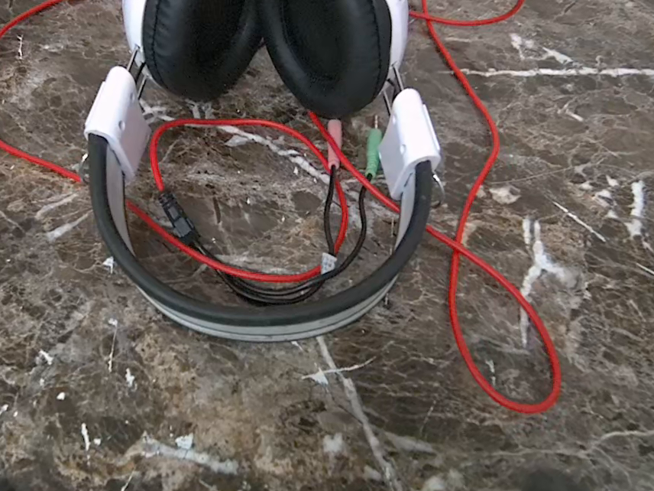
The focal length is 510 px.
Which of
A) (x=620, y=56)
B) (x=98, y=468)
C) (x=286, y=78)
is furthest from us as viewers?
(x=620, y=56)

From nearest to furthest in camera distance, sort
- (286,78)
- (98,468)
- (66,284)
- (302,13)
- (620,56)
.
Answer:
(98,468)
(66,284)
(302,13)
(286,78)
(620,56)

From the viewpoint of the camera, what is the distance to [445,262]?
0.27 meters

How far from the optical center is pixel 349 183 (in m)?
0.29

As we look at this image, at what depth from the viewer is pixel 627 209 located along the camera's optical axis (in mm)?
300

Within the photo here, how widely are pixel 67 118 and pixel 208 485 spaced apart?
0.22 metres

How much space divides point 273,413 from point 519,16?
1.060 feet

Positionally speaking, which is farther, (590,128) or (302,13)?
(590,128)

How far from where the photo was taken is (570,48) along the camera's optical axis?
370mm

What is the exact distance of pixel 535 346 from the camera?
25.3 cm

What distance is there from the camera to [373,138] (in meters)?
0.30

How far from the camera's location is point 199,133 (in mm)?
303

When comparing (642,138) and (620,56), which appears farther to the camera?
(620,56)

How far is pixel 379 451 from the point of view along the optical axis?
222mm

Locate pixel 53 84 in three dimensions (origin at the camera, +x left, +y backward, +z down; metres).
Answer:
(0.179, -0.313, -0.099)

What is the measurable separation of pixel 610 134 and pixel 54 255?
0.33m

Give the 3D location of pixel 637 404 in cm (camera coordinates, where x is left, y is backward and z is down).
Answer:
(-13.2, -24.4, 6.3)

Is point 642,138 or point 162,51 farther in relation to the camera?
point 642,138

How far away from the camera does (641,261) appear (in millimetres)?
283

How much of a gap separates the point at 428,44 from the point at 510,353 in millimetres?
210

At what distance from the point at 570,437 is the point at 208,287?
0.557ft

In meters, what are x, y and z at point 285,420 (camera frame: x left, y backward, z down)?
(0.019, -0.224, 0.069)

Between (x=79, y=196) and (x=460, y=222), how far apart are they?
208 millimetres
